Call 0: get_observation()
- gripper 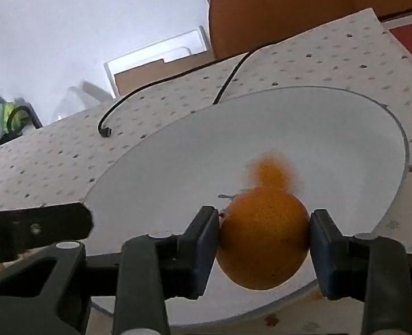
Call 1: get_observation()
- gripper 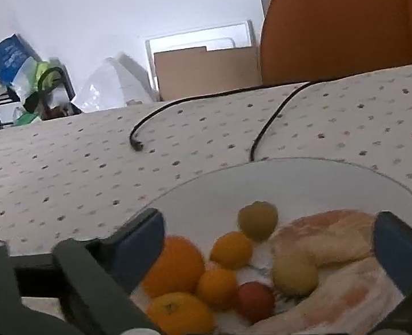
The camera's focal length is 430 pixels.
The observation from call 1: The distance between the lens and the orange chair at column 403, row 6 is fifty-seven centimetres.
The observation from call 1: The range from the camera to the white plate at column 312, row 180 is twenty-eight centimetres.
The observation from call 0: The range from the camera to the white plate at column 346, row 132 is twenty-five centimetres.
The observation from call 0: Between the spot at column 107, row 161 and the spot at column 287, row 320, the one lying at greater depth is the spot at column 107, row 161.
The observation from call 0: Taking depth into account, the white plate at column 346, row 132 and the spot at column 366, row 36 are twenty-two centimetres apart.
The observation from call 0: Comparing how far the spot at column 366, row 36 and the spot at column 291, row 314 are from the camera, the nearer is the spot at column 291, row 314.
